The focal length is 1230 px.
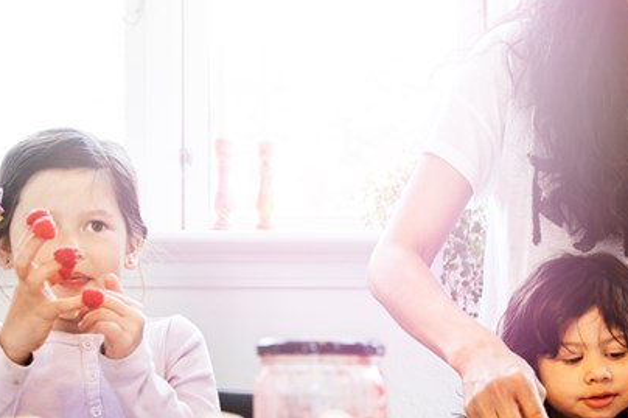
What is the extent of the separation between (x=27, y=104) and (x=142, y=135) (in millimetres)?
295

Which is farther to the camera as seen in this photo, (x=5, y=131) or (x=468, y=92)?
(x=5, y=131)

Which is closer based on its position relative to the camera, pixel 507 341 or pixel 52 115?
pixel 507 341

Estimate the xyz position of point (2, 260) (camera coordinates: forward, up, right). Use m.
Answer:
(1.82, -0.08, -0.46)

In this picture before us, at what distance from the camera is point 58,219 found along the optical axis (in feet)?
5.84

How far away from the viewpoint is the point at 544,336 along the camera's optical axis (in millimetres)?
1575

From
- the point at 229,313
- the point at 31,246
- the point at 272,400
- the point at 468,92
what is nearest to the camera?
the point at 272,400

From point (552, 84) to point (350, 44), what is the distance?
1212 mm

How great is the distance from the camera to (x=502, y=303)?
1.84 m

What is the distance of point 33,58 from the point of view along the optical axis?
9.51 feet

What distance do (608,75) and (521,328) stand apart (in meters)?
0.40

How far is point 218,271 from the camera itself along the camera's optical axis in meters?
2.57

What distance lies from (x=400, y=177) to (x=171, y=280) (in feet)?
1.71

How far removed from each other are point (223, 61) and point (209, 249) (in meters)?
0.55

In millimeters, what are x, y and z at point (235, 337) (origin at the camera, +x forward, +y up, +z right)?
(2563, -268, -163)

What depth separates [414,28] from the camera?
2.90 meters

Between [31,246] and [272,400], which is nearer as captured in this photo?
[272,400]

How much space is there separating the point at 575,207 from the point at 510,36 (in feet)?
0.96

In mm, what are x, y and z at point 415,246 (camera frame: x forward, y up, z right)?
(1662, -51, 138)

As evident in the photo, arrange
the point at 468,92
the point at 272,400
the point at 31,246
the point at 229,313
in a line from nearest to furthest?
the point at 272,400 < the point at 31,246 < the point at 468,92 < the point at 229,313

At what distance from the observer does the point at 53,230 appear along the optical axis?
1324mm

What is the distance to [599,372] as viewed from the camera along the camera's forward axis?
155 cm

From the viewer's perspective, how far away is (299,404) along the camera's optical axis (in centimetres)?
72
